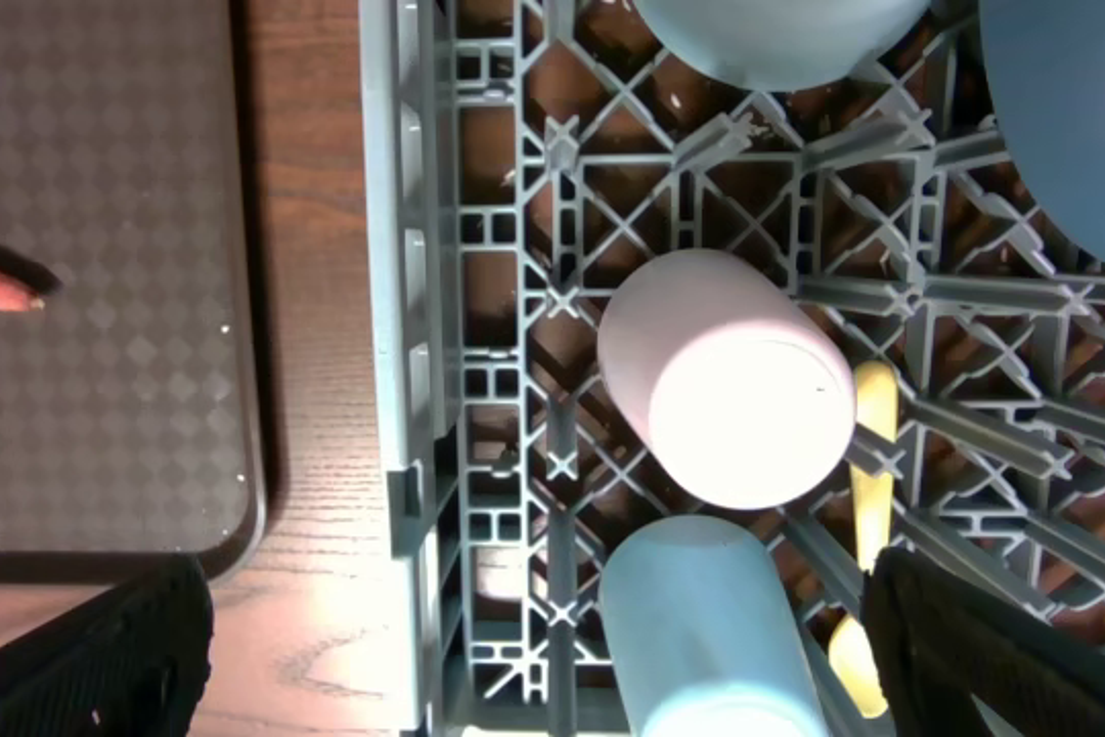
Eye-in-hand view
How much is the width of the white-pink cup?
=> 5.6 cm
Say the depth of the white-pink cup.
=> 17.8 cm
